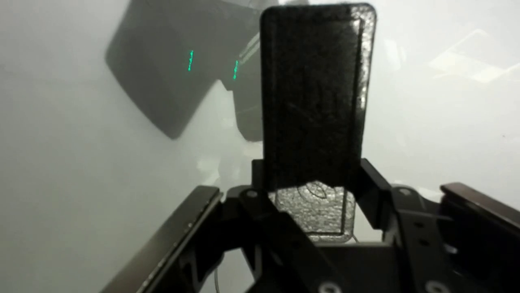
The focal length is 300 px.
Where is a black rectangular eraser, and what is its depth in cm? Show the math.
Position in the image: (317, 37)
Edges: (262, 98), (366, 95)
Size in the image = √((366 − 262)² + (98 − 95)²) = 104 px
True size ≈ 4.7 cm
Depth = focal length × true size / size in the image = 300 × 4.7 / 104 = 13.6 cm
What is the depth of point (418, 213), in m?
0.106
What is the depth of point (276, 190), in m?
0.149
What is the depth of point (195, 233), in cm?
9.8
